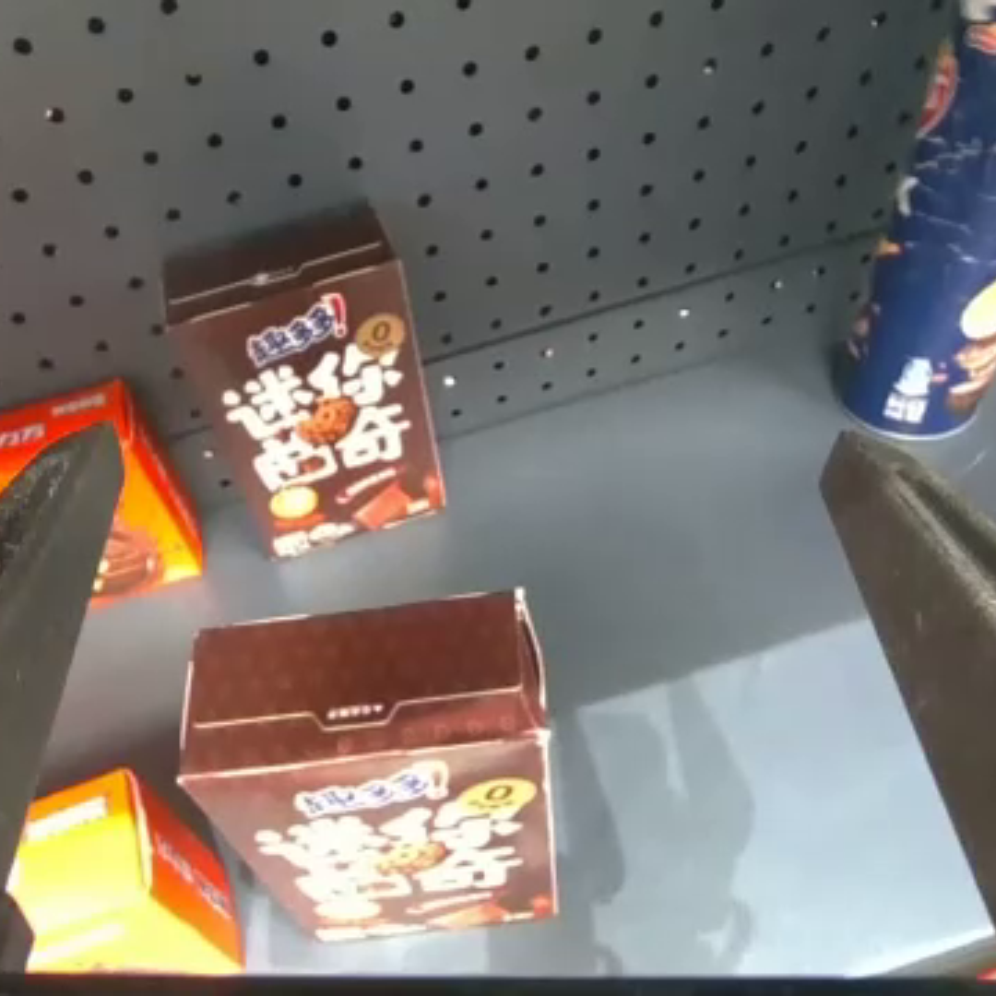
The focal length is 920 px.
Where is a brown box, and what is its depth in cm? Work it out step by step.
Pixel: (366, 715)
Endpoints: (190, 792), (545, 752)
Span in the image = √((545 - 190)² + (792 - 752)²) = 357 px
Real span ≈ 8.5 cm
Distance from the camera = focal length · real span / span in the image = 920 · 8.5 / 357 = 21.9 cm
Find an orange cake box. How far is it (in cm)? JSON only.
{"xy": [120, 889], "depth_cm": 25.2}
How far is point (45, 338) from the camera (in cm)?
38.3
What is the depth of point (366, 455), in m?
0.413
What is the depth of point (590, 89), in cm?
36.3
